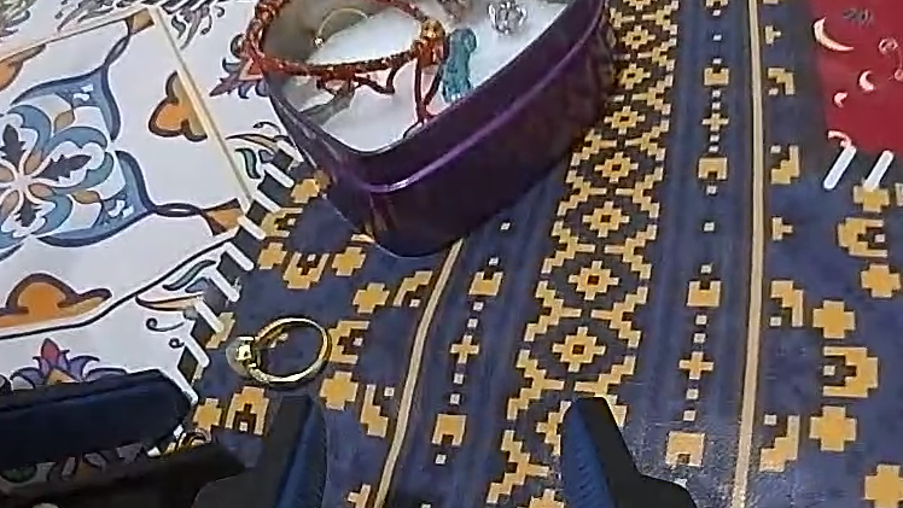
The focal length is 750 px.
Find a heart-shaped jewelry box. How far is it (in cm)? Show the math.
Location: (514, 3)
Edges: (286, 127), (613, 63)
Size in pixels = sqrt((613 - 286)^2 + (127 - 63)^2) = 333 px
Physical size: about 8.8 cm
Depth = focal length * physical size / size in pixels = 750 * 8.8 / 333 = 19.8 cm
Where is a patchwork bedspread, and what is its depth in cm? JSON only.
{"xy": [890, 274], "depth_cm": 14.0}
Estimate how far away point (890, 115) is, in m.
0.166
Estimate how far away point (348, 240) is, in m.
0.198
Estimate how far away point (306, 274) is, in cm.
19.6
